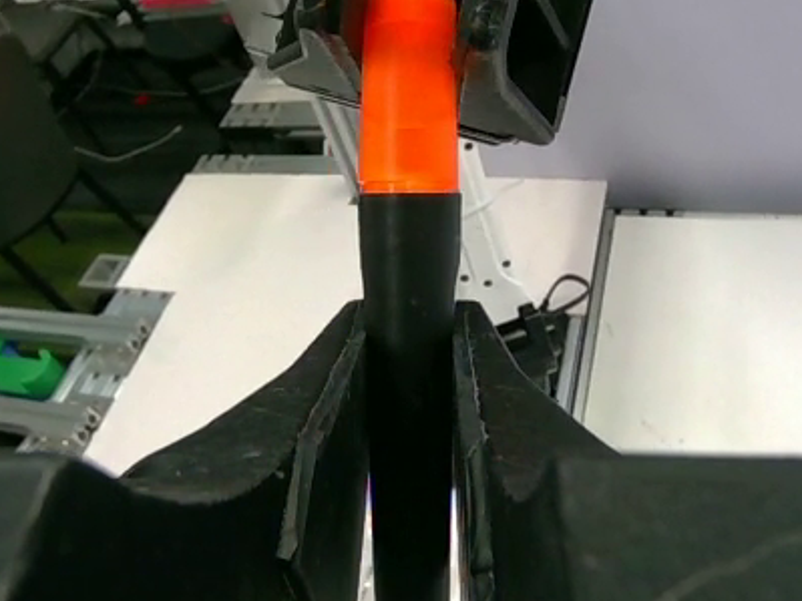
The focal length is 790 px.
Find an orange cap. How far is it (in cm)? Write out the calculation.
Location: (407, 91)
Opposite edges: (362, 87), (456, 90)
Apparent span = sqrt((456 - 362)^2 + (90 - 87)^2) = 94 px
Actual span: about 1.5 cm
Depth = focal length * actual span / apparent span = 790 * 1.5 / 94 = 12.6 cm
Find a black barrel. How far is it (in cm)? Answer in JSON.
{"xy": [411, 423], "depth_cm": 12.4}
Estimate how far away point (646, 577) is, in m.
0.031
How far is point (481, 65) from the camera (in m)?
0.135
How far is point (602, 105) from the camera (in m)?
0.853
